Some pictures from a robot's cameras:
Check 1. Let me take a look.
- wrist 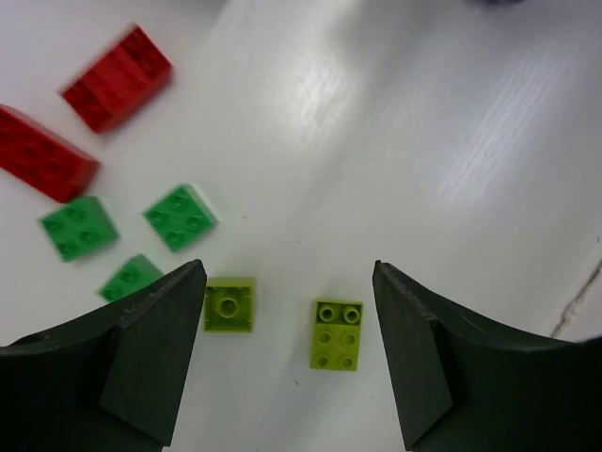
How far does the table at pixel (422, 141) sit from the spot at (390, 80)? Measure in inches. 1.8
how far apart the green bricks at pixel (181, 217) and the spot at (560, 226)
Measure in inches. 10.1
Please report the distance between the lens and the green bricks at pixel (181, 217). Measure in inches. 9.0
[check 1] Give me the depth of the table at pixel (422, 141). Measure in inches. 9.7
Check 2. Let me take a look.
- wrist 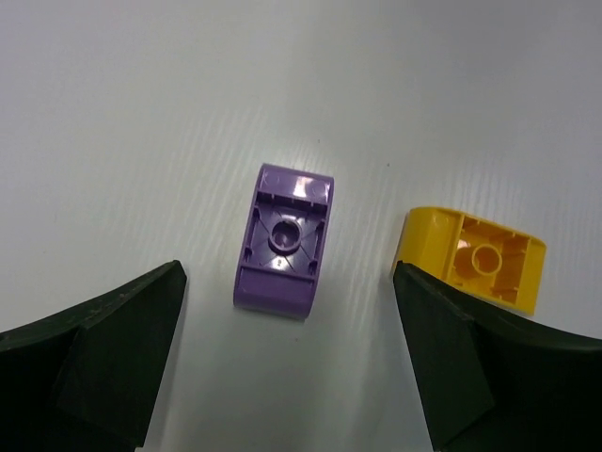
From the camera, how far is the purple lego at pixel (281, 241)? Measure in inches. 5.9
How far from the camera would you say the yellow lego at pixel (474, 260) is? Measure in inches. 6.0
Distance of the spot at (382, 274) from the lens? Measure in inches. 6.6
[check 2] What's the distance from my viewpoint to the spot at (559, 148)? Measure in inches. 7.3
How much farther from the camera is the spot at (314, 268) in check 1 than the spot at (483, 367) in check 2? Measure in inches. 6.9
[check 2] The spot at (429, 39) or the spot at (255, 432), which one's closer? spot at (255, 432)
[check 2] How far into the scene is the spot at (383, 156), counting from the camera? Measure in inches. 7.0
